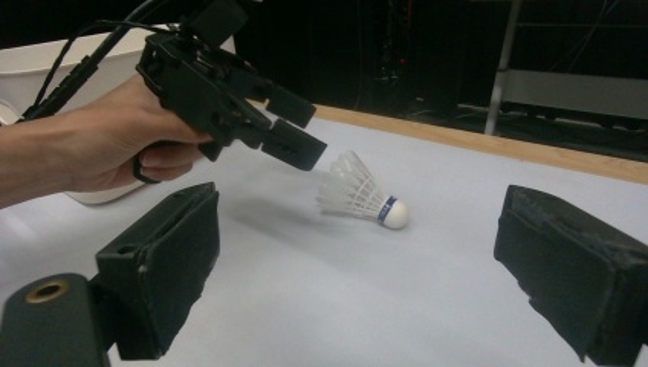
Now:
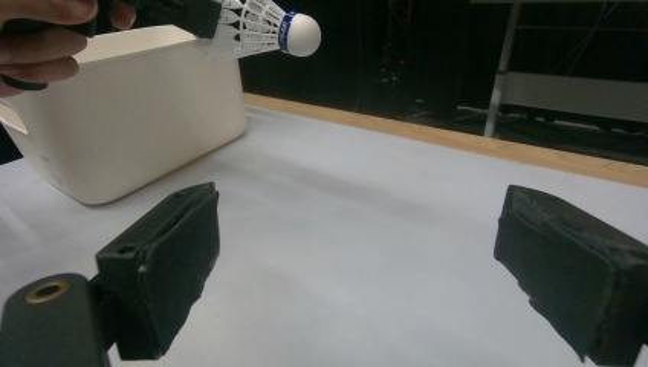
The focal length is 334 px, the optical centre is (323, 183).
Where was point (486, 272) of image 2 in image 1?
[486, 271]
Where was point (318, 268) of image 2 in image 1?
[317, 267]
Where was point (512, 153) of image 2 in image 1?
[512, 151]
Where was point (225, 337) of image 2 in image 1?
[223, 337]
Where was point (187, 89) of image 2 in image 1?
hidden
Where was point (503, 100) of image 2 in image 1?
[504, 98]
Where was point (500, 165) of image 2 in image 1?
[500, 163]
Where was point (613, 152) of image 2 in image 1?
[614, 149]
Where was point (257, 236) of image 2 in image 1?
[256, 235]
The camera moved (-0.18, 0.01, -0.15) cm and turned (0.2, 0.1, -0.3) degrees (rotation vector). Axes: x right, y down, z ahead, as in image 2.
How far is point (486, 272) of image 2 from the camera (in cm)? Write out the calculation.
In image 1: (486, 271)
Lens distortion: small
Corrected for the turn = (486, 271) rotated by (-0.2, -0.1, 0.3) degrees = (485, 273)
Shift in x = 485 − 486 = -1 px, too small to triangulate
Depth ≈ 25.6 cm
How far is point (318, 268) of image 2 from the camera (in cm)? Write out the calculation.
In image 1: (317, 267)
Lens distortion: small
Corrected for the turn = (317, 267) rotated by (-0.2, -0.1, 0.3) degrees = (316, 268)
Shift in x = 316 − 318 = -2 px, too small to triangulate
Depth ≈ 27.1 cm
